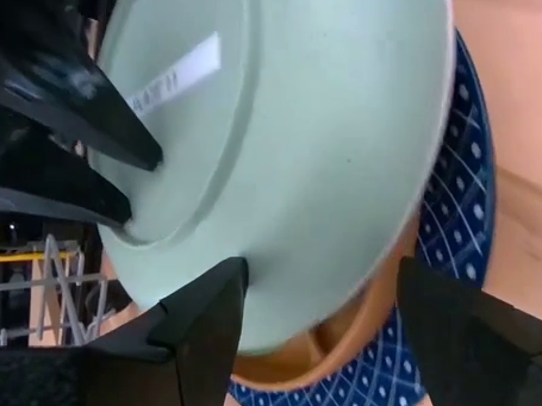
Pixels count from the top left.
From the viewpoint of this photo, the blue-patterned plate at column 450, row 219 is 0.118 meters away.
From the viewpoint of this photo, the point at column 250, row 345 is 0.116 meters away.
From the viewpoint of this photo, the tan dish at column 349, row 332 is 0.129 meters away.
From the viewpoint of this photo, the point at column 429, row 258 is 0.122 meters away.
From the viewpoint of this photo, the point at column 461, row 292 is 0.080 meters away.
